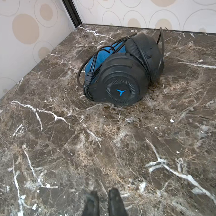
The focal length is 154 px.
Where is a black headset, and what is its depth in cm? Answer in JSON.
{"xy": [122, 73], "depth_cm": 27.3}
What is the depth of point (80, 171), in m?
0.294
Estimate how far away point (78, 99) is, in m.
0.415
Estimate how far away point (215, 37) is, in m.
0.359
